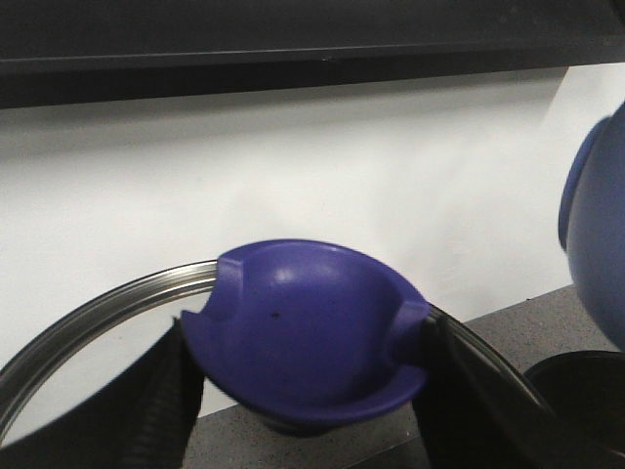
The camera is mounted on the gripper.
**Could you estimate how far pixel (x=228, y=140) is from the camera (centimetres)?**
34.3 centimetres from the camera.

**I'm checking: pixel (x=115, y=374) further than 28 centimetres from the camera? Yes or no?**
Yes.

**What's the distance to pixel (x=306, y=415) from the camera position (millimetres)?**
85 millimetres, roughly.

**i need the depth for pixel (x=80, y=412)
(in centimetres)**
That's 7.2 centimetres.

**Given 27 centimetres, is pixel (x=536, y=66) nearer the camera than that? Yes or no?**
No.

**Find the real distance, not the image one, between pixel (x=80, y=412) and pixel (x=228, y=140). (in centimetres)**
About 28.4 centimetres, straight-line.

